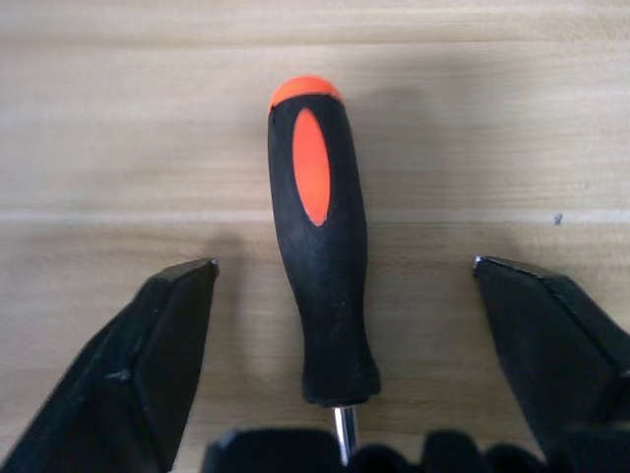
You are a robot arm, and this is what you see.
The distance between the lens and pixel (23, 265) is 0.116 m.
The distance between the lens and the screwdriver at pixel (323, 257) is 0.096 m.
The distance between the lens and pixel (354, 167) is 0.105 m.
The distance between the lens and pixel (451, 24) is 0.137 m.
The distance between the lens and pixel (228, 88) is 0.133 m.
